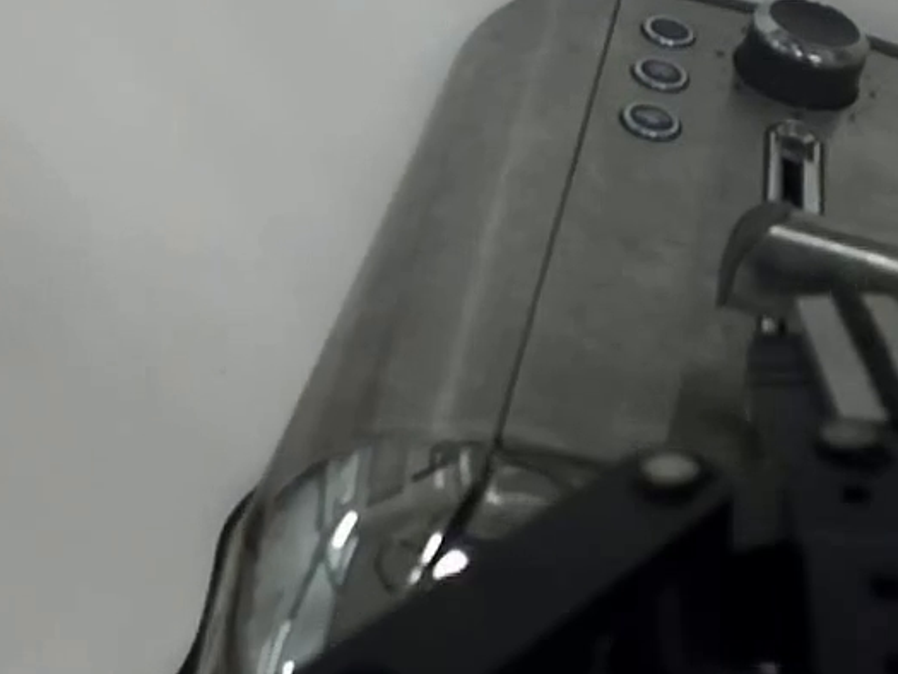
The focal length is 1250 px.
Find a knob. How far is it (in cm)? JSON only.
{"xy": [804, 48], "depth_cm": 26.8}
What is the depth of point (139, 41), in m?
0.34
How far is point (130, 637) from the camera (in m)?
0.46
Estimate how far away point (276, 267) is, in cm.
37.0
